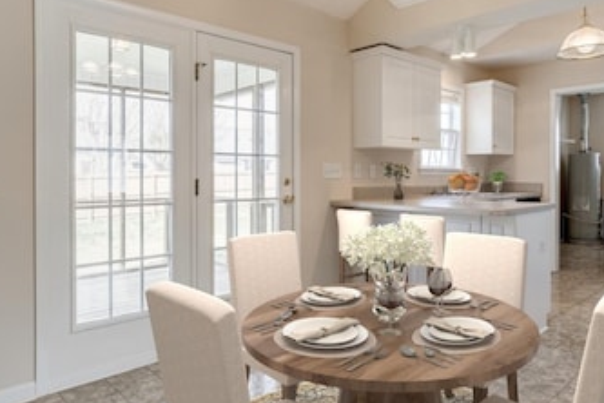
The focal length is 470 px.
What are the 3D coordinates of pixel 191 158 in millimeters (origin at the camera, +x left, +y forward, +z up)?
(721, 3130, 293)

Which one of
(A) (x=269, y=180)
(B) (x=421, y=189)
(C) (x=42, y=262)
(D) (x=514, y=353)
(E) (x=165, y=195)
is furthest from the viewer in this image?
(B) (x=421, y=189)

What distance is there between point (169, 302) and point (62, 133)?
1873 mm

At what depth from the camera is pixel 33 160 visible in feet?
8.24

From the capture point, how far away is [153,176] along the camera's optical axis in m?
2.98

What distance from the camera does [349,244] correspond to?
169 cm

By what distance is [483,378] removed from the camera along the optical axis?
3.92 ft

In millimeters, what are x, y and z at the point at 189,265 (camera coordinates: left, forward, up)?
(736, 3194, -416)

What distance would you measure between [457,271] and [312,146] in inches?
76.3

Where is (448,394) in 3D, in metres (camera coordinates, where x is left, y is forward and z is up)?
(-0.77, 2.46, -0.99)

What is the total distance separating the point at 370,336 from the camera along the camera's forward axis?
1.43 meters

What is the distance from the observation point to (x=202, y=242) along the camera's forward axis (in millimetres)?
3233

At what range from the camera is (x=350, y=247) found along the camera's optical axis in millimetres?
1683

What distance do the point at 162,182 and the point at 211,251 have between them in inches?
23.3

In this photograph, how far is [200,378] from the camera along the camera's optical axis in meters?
1.11

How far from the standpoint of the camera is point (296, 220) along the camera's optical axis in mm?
3802

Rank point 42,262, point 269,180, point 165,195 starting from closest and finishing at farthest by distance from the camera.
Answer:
point 42,262
point 165,195
point 269,180

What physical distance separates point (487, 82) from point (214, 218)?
12.2ft

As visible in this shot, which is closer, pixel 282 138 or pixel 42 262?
pixel 42 262

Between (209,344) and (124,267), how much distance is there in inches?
81.6

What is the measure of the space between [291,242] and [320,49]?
82.9 inches

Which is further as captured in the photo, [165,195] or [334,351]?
[165,195]
